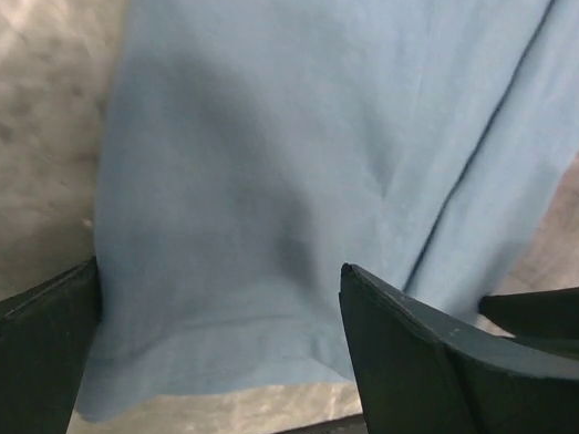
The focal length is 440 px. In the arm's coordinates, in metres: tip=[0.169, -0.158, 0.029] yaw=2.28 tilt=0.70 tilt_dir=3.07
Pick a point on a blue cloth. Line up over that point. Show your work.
Blue cloth: pixel (304, 151)
Spot straight below the gripper: (198, 252)
Gap right in the image ≈ 0.047 m
Gap up in the image ≈ 0.033 m
Image right, in the arm's axes = (cos(yaw), sin(yaw)) = (cos(2.28), sin(2.28)) = (-0.651, 0.759)
Image up, in the arm's axes = (-sin(yaw), cos(yaw)) = (-0.759, -0.651)
Move = gap right × image right + gap up × image up = 0.047 × (-0.651, 0.759) + 0.033 × (-0.759, -0.651) = (-0.056, 0.014) m
New position = tip + move = (0.169, -0.158) + (-0.056, 0.014) = (0.113, -0.144) m
Distance to move = √((-0.056)² + 0.014²) = 0.058 m
Lined up before moving (within 0.02 m)? 0.058 ≥ 0.02, so no
